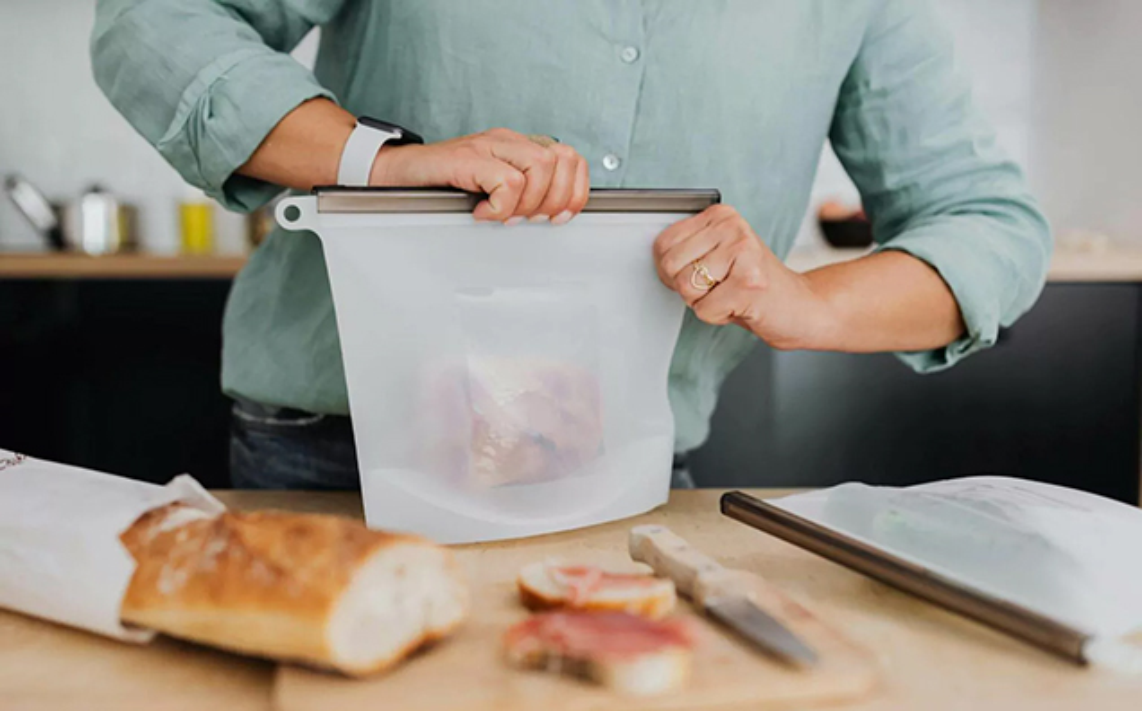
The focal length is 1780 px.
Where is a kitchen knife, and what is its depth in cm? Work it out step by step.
Position in the image: (717, 591)
Opposite edges: (632, 528), (814, 665)
Size in pixels = √((814 − 632)² + (665 − 528)²) = 228 px
Actual size ≈ 12.2 cm
Depth = focal length × actual size ÷ size in pixels = 1780 × 12.2 ÷ 228 = 95.2 cm
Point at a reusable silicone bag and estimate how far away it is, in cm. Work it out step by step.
Position in the image: (503, 358)
Opposite edges: (284, 200), (668, 491)
Size in pixels = √((668 − 284)² + (491 − 200)²) = 482 px
Actual size ≈ 29.7 cm
Depth = focal length × actual size ÷ size in pixels = 1780 × 29.7 ÷ 482 = 109.7 cm
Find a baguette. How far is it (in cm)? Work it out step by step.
Position in the image: (289, 588)
Opposite edges: (135, 570), (465, 609)
Size in pixels = √((465 − 135)² + (609 − 570)²) = 332 px
Actual size ≈ 16.8 cm
Depth = focal length × actual size ÷ size in pixels = 1780 × 16.8 ÷ 332 = 90.1 cm
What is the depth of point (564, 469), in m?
1.131
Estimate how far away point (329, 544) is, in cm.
90.5
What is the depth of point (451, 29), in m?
1.251
